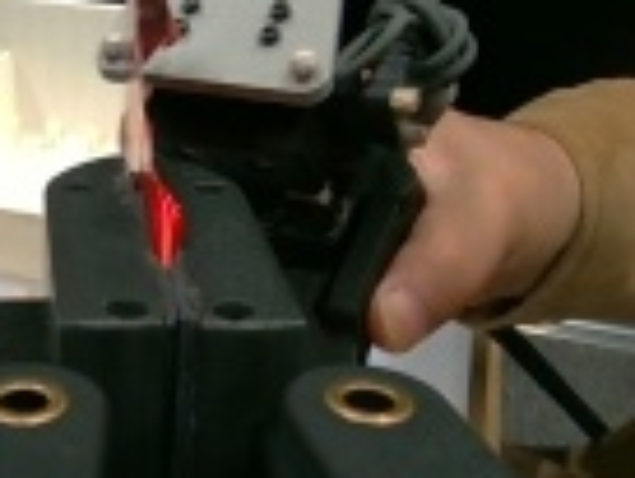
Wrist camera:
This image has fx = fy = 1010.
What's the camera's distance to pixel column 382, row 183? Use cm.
Approx. 26.1 cm.
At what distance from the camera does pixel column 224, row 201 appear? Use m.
Approx. 0.115 m.
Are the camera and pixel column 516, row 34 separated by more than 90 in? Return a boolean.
False
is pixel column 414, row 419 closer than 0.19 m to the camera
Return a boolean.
True
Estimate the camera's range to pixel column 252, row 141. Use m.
Approx. 0.248 m.
